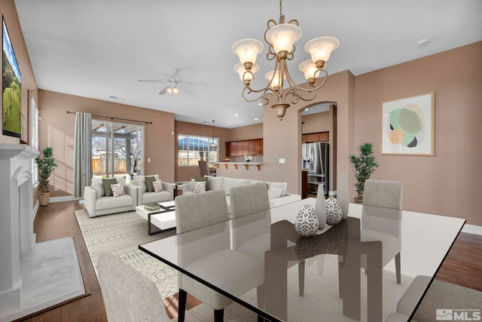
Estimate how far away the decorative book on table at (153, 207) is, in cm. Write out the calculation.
Edges: (143, 207), (160, 207)
True size ≈ 29.2 cm
Size in the image = 160 - 143 = 17 px
Focal length ≈ 220 px
Depth = focal length · true size / size in the image = 220 · 29.2 / 17 = 377.9 cm
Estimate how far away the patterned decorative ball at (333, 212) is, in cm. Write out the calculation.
Edges: (332, 196), (333, 225)
True size ≈ 21.7 cm
Size in the image = √((333 - 332)² + (225 - 196)²) = 29 px
Depth = focal length · true size / size in the image = 220 · 21.7 / 29 = 164.6 cm
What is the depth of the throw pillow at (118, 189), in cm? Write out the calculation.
Edges: (116, 183), (119, 196)
True size ≈ 28.0 cm
Size in the image = √((119 - 116)² + (196 - 183)²) = 13 px
Depth = focal length · true size / size in the image = 220 · 28.0 / 13 = 473.8 cm
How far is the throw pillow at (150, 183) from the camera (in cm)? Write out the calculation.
Edges: (150, 175), (150, 192)
True size ≈ 38.2 cm
Size in the image = 192 - 175 = 17 px
Depth = focal length · true size / size in the image = 220 · 38.2 / 17 = 494.4 cm
